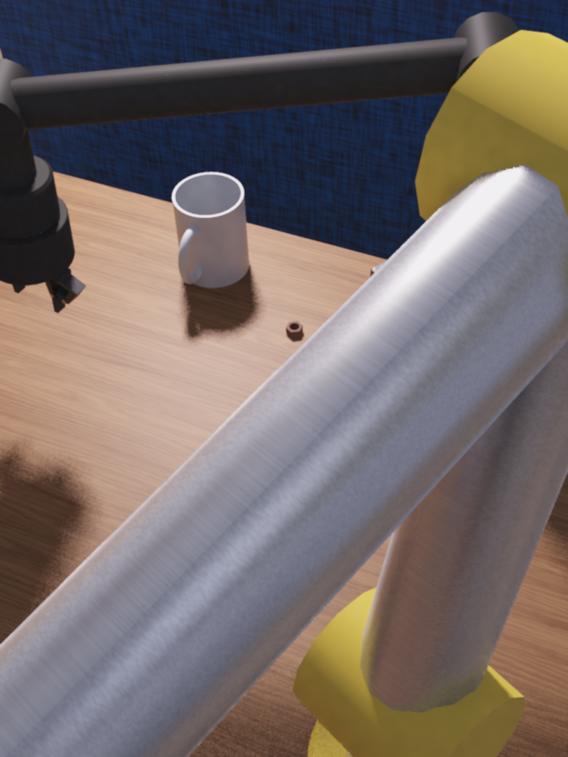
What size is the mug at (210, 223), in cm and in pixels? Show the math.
True size ≈ 12.6 cm
Edges: (206, 173), (215, 286)
Size in pixels = √((215 − 206)² + (286 − 173)²) = 113 px
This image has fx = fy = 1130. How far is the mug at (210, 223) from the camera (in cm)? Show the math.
Depth = focal length × true size ÷ size in pixels = 1130 × 12.6 ÷ 113 = 126.0 cm
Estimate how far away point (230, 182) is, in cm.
124.4
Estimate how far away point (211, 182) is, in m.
1.255
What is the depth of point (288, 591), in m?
0.435
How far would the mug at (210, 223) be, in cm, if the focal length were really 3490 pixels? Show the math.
Depth = focal length × true size ÷ size in pixels = 3490 × 12.6 ÷ 113 = 389.2 cm
